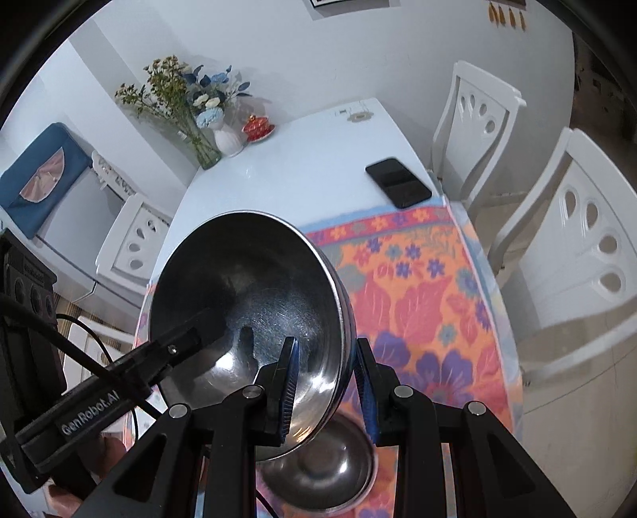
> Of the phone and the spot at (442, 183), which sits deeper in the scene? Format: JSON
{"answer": "spot at (442, 183)"}
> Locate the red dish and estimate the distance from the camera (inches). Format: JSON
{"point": [258, 126], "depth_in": 28.7}
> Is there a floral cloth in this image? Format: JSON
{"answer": true}
